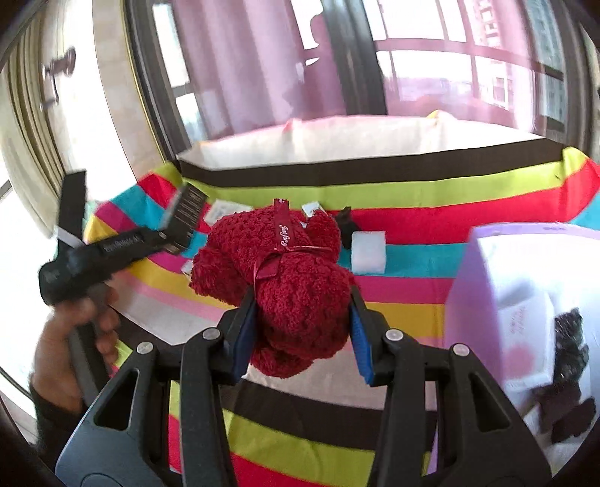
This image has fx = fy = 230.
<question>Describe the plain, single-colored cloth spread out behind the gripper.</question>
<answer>The cloth isn't a single color; it has stripes in many colors, including red, yellow, black and blue.</answer>
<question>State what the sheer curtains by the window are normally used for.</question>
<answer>They are normally used to soften daylight and give some privacy.</answer>
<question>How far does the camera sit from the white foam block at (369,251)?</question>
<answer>289 mm.</answer>
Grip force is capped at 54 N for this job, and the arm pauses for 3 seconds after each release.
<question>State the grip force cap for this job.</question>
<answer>The grip force is capped at 54 N.</answer>
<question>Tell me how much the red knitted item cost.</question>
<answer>Can't tell from the photo.</answer>
